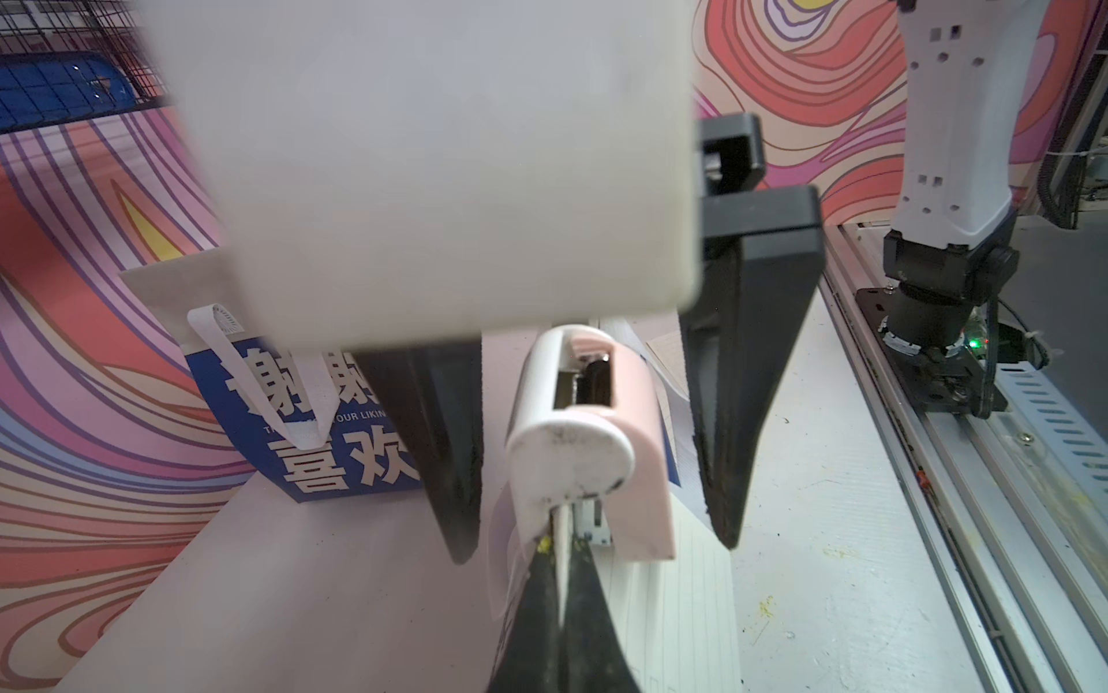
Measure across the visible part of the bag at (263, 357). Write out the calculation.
Physical size ≈ 24.8 cm
Edge pixels: (194, 254), (354, 494)
Size in the image = √((354 − 194)² + (494 − 254)²) = 288 px
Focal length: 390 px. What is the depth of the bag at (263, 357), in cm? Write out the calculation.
Distance = focal length × physical size ÷ size in the image = 390 × 24.8 ÷ 288 = 33.6 cm
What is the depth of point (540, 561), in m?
0.083
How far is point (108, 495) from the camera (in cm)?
39.5
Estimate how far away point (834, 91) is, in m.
0.574
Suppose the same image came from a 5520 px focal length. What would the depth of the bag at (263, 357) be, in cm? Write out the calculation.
Distance = focal length × physical size ÷ size in the image = 5520 × 24.8 ÷ 288 = 475.3 cm
